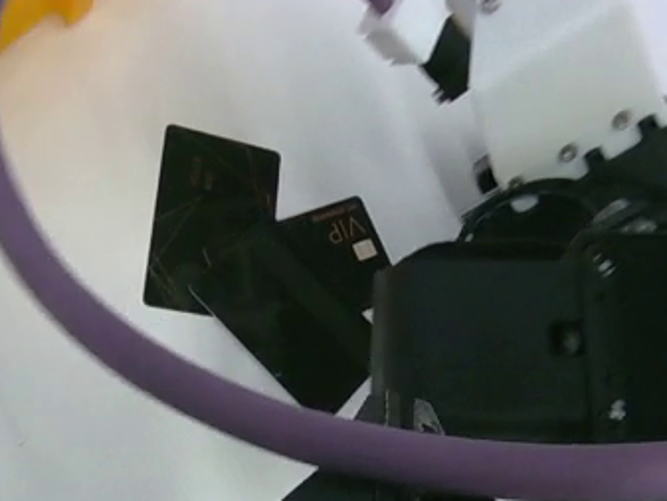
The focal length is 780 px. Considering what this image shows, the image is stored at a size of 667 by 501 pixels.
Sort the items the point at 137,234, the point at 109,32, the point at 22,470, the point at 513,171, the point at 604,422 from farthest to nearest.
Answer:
the point at 109,32
the point at 137,234
the point at 22,470
the point at 513,171
the point at 604,422

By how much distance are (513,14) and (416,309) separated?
114mm

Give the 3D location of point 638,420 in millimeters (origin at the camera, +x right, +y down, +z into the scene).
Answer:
(60, 33, 145)

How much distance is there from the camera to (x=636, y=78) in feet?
0.765

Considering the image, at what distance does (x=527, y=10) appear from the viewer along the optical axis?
226 mm

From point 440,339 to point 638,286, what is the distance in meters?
0.041

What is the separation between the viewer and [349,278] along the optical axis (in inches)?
14.32

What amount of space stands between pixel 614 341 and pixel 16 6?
10.47 inches

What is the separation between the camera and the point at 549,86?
0.755 ft

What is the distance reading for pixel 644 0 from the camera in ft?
1.711

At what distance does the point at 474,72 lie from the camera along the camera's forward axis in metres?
0.229

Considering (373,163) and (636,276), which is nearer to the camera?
(636,276)

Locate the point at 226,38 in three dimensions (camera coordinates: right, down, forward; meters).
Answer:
(-0.050, -0.099, 0.380)

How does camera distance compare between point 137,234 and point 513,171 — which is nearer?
point 513,171

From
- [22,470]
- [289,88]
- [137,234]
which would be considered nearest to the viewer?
[22,470]

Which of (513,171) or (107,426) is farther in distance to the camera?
(107,426)

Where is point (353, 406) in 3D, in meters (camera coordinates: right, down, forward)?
(0.009, 0.070, 0.344)

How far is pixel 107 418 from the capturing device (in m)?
0.303

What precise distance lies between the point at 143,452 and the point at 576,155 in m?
0.197

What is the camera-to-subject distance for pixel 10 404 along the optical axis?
29.2cm

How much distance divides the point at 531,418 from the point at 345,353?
20.8 centimetres

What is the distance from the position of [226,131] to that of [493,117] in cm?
16.1

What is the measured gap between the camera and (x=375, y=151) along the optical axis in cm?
39.3
